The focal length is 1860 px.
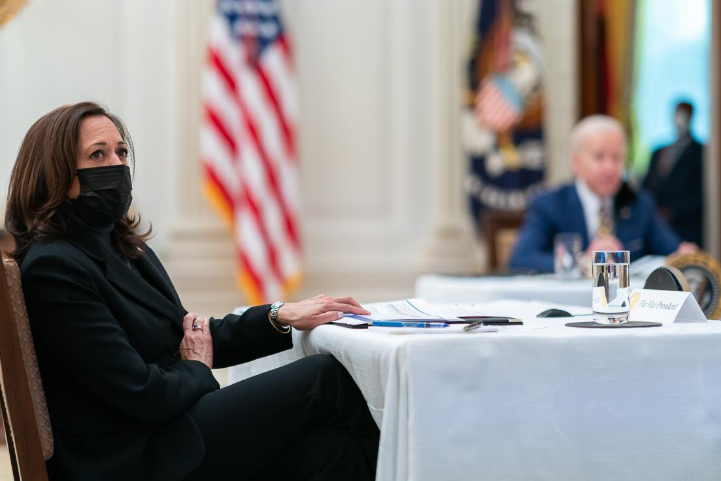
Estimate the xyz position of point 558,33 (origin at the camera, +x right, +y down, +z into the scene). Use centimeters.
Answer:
(131, -137, 1233)

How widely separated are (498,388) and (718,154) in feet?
30.9

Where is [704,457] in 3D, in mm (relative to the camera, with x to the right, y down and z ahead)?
(604, 381, 3271)

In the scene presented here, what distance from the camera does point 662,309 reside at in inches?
149

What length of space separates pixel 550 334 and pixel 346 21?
8635mm

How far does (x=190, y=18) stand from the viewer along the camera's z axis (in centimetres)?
1105

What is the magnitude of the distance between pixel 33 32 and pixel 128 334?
25.0 feet

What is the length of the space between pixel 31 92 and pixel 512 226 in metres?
3.52

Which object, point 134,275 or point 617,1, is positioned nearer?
point 134,275

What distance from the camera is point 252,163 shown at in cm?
1087

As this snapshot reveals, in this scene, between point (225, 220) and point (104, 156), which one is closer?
point (104, 156)

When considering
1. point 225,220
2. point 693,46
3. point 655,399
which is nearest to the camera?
point 655,399

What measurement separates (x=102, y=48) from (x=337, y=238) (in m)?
1.90

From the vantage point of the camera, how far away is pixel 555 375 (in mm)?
3185

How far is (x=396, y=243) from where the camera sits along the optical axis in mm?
11899

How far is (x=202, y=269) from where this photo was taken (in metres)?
11.1

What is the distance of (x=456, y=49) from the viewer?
11755 mm

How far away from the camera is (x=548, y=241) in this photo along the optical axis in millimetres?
7522

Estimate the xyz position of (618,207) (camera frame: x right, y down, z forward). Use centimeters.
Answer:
(103, -13, 748)

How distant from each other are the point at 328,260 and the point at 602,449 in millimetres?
8529

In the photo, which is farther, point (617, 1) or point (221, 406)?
point (617, 1)

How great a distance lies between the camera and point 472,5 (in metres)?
11.7

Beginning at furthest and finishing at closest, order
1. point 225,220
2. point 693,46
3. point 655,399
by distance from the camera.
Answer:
point 693,46 → point 225,220 → point 655,399
